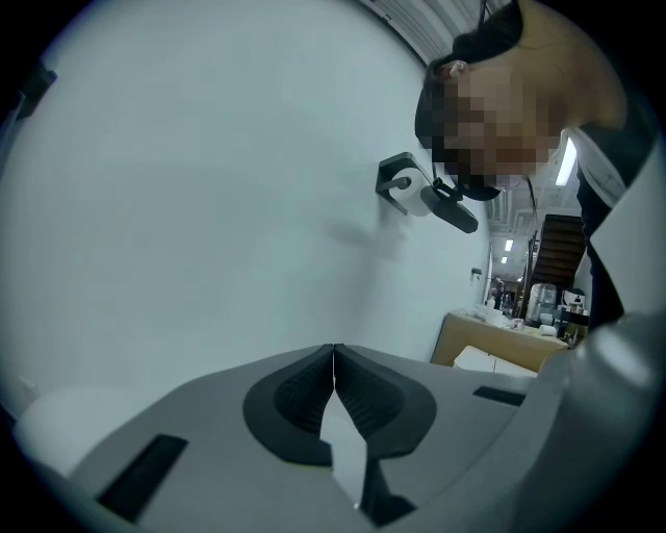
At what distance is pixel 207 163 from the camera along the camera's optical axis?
0.599 feet

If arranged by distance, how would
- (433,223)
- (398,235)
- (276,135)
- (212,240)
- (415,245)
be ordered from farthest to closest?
(433,223) > (415,245) > (398,235) > (276,135) > (212,240)

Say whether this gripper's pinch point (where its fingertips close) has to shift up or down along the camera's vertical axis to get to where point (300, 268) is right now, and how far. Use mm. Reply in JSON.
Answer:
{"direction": "up", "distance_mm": 52}

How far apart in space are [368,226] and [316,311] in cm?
24.5

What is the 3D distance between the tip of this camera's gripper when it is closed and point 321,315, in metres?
0.23

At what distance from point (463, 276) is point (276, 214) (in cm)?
151.3

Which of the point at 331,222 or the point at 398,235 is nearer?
the point at 331,222

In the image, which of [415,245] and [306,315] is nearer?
[306,315]

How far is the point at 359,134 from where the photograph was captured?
0.34 m

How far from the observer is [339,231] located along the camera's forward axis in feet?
1.12

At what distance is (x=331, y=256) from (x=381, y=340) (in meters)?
0.34

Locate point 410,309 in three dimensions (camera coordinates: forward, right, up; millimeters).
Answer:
(571, 310, -166)

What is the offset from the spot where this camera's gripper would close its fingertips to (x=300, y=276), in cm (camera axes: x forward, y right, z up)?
(18.8, -6.8, 3.6)

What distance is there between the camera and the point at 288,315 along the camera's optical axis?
0.956ft

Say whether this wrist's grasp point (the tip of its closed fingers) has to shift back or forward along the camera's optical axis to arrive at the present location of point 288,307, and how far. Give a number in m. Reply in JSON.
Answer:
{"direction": "forward", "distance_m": 0.180}

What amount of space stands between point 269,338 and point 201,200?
26.4 centimetres

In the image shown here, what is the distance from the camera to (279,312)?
0.28 meters

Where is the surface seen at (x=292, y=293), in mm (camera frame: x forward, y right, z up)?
(292, -73, -49)

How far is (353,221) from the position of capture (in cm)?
35.9

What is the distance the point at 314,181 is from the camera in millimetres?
292

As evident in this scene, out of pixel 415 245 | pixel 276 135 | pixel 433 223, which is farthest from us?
pixel 433 223

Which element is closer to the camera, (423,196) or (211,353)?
(211,353)

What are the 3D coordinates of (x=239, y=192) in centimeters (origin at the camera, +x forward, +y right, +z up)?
(22.0, -14.8, 12.2)

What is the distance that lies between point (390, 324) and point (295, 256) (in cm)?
40.3

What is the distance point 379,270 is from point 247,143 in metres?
0.42

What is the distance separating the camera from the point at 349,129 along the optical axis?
32.3 cm

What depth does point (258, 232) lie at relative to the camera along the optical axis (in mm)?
246
